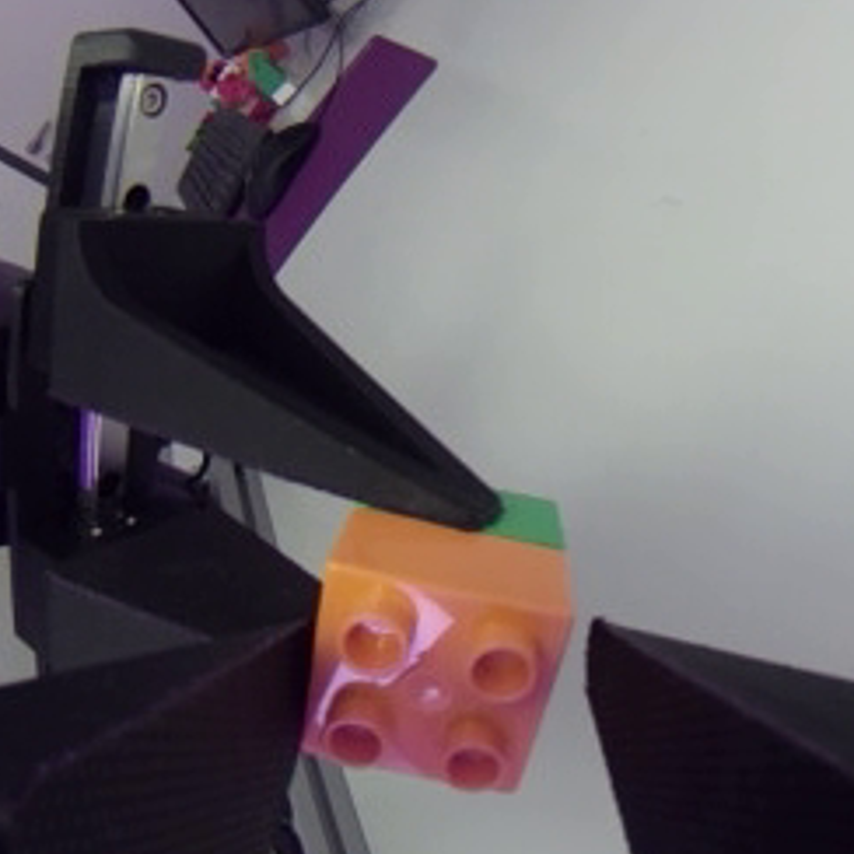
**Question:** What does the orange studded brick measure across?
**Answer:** 0.031 m

